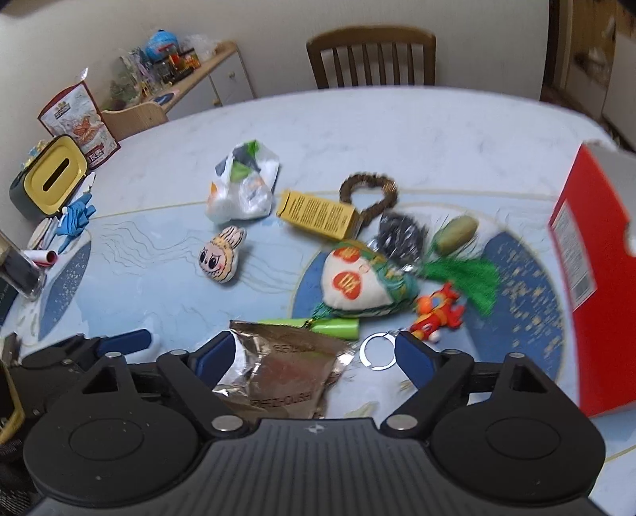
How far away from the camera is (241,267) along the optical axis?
29.3cm

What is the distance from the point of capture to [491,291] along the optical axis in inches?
8.65

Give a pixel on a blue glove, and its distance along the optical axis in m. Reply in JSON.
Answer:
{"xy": [76, 216], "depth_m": 0.407}

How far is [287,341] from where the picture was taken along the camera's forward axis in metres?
0.185

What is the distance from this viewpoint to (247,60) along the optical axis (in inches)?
38.92

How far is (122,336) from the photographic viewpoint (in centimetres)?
21.2

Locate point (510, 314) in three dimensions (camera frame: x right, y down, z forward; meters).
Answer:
(0.163, 0.042, 0.209)

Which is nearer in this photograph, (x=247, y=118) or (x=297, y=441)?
(x=297, y=441)

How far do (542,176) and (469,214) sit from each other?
14.6 centimetres

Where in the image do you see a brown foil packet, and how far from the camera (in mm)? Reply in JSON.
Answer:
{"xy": [286, 369], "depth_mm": 177}

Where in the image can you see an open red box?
[596, 258]

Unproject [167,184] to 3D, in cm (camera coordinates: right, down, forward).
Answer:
(-23.7, -12.9, 42.4)

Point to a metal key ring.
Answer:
[378,351]

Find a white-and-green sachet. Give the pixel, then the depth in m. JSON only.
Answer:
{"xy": [358, 286], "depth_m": 0.210}

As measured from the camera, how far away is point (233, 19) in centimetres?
82.7

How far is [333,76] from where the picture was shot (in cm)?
94.6

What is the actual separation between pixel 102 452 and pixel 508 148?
465 mm

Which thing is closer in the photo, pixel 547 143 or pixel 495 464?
pixel 495 464

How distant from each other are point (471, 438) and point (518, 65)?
1.383m

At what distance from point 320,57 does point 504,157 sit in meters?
0.826

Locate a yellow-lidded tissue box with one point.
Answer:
(56,175)

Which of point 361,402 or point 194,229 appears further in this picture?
point 194,229

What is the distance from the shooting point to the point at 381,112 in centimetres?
41.9
